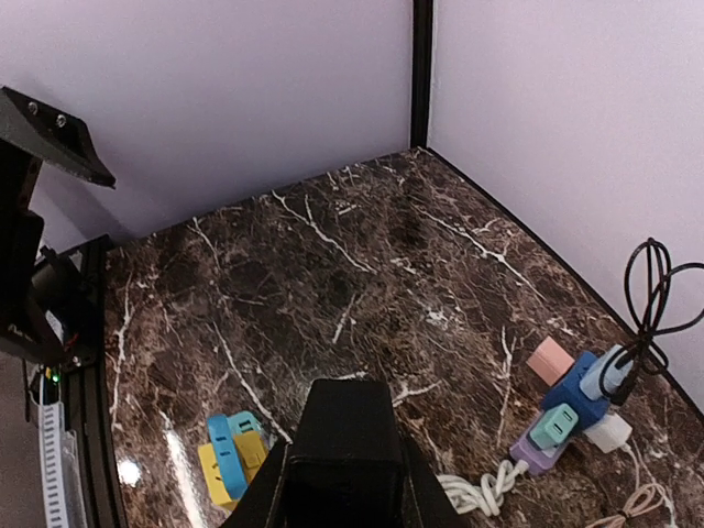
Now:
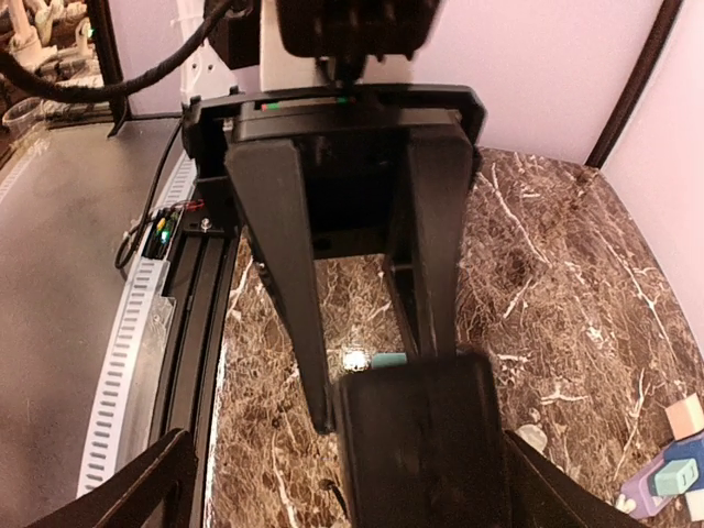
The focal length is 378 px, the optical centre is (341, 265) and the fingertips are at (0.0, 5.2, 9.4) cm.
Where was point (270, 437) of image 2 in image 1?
[167, 512]
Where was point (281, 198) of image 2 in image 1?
out of view
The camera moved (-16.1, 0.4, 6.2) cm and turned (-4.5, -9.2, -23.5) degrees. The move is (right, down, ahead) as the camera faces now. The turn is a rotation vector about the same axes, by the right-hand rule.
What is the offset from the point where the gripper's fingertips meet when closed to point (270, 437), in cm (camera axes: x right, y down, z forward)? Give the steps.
Same point in image 1: (167, 512)
Lens distortion: too large to triangulate
Estimated depth ≈ 31.5 cm
Right of the camera ≈ -6.5 cm
Down from the camera ≈ 15.6 cm
From the fingertips = (right, down, depth) − fingertips = (-6.5, 15.6, 31.5) − (0.0, 5.2, 9.4) = (-6.5, 10.4, 22.1) cm
Between the fingers? no
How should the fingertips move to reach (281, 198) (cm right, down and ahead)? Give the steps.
Same point in image 1: out of view, so can't triangulate
Estimated depth ≈ 9.6 cm
Right of the camera = (x − centre x) × depth ÷ focal length = (281 − 341) × 9.6 ÷ 378 = -1.5 cm
Down from the camera = (y − centre y) × depth ÷ focal length = (198 − 265) × 9.6 ÷ 378 = -1.7 cm
From the fingertips = (right, down, depth) − fingertips = (-1.5, -1.7, 9.6) − (0.0, 5.2, 9.4) = (-1.5, -6.9, 0.2) cm
Between the fingers? no
